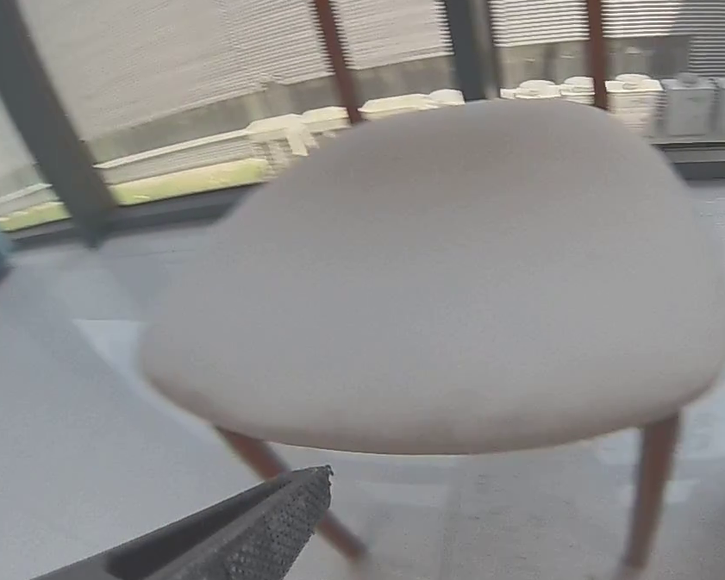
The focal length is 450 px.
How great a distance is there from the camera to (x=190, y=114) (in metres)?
1.260

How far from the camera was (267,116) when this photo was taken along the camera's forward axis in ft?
3.896

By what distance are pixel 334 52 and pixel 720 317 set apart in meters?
0.494

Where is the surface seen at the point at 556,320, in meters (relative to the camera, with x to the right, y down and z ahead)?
(0.092, 0.016, 0.203)

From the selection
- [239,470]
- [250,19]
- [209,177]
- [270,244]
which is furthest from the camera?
[209,177]

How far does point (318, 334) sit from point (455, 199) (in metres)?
0.131

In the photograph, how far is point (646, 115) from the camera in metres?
0.852

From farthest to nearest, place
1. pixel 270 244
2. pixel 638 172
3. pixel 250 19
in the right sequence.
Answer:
pixel 250 19 > pixel 270 244 > pixel 638 172

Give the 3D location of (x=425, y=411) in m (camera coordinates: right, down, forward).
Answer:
(0.027, 0.056, 0.205)

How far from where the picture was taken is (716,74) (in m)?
0.716

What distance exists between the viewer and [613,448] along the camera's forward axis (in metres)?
0.538

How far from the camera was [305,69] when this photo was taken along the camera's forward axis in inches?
41.50

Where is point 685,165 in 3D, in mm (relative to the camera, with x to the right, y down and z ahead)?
(720, -288, 815)

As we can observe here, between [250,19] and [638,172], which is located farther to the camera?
[250,19]

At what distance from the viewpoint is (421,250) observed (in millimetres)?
278

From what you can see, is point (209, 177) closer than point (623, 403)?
No

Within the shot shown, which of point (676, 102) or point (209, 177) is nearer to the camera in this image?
point (676, 102)

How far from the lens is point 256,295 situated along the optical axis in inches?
11.95

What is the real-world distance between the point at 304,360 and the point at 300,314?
3.4 cm

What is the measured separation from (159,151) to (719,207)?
1.573m

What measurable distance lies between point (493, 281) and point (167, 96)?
1.308 meters

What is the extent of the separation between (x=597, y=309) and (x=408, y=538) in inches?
19.69

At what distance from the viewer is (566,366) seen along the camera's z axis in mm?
188
